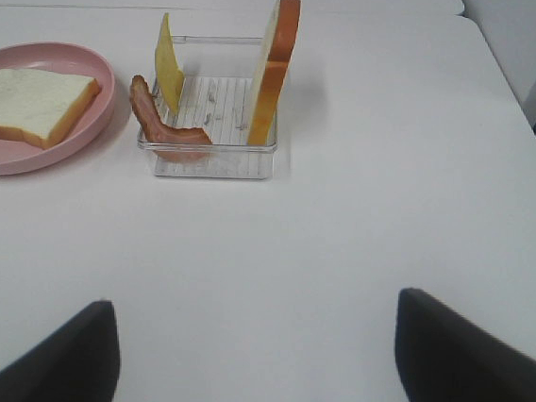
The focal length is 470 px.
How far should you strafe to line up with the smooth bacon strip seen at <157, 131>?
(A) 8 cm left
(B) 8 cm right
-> (A)
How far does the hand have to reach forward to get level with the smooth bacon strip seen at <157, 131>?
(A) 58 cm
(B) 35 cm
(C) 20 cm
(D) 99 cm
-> (B)
